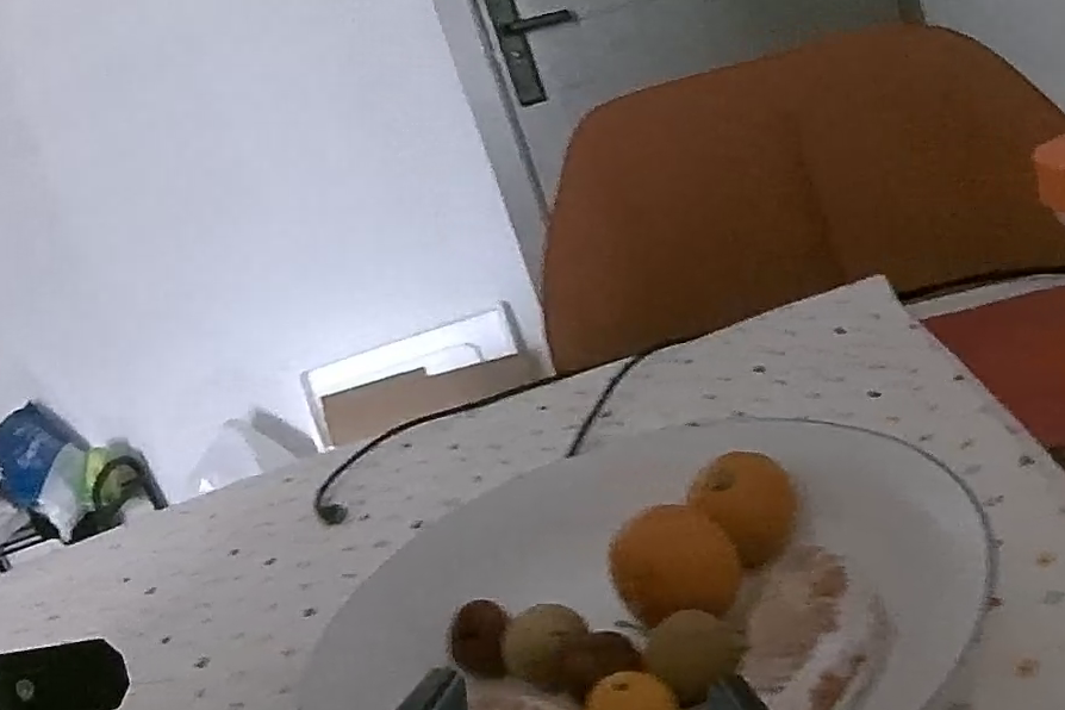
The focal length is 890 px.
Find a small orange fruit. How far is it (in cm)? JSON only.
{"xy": [672, 559], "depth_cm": 26.1}
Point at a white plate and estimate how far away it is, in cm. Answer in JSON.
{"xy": [884, 505], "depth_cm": 26.5}
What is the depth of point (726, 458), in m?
0.297
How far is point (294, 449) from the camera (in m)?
1.772
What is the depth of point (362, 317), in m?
1.742
